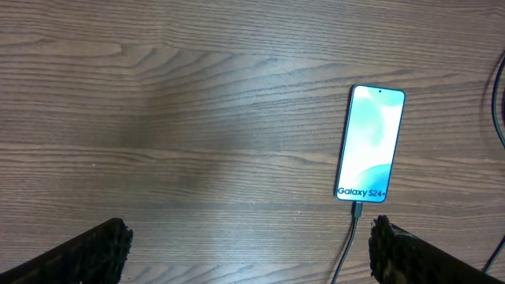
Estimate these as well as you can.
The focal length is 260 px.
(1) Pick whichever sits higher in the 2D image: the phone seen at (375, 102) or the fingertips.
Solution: the phone seen at (375, 102)
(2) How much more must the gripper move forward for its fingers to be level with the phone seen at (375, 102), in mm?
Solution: 255 mm
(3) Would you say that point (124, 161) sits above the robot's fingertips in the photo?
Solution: yes
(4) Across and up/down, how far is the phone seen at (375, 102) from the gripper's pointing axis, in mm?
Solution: 162 mm to the right; 29 mm down
